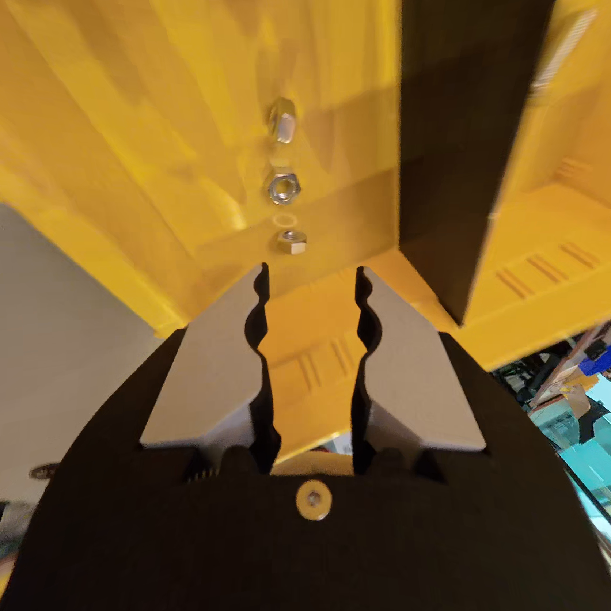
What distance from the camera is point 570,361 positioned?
2226mm

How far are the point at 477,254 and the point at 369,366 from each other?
87mm

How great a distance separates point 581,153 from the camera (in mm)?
191

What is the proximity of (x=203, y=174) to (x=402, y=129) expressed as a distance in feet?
0.339

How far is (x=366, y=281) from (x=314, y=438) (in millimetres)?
94

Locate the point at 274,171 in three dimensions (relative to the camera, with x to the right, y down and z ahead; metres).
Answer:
(-0.015, -0.068, 0.147)

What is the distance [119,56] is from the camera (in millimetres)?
105

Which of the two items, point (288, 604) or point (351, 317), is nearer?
point (288, 604)

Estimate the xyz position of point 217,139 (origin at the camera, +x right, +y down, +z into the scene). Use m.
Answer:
(-0.040, -0.075, 0.133)

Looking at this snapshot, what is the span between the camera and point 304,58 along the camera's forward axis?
4.74 inches

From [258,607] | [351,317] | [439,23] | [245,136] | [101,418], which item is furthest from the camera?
[351,317]

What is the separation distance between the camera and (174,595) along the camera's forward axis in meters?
0.041

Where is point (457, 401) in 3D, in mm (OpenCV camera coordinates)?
(37, 23, 71)

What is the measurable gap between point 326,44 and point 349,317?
0.460 ft

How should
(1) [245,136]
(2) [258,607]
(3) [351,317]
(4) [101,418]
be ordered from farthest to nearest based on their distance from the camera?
(3) [351,317]
(1) [245,136]
(4) [101,418]
(2) [258,607]

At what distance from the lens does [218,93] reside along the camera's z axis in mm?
121

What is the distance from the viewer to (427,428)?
2.57 inches

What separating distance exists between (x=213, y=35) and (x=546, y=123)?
196 mm

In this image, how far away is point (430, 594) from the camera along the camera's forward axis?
4.1cm

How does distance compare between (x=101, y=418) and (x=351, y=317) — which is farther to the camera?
(x=351, y=317)

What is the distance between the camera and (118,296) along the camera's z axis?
0.392 ft

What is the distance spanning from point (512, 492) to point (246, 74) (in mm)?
157

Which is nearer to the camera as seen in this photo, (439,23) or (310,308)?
(439,23)
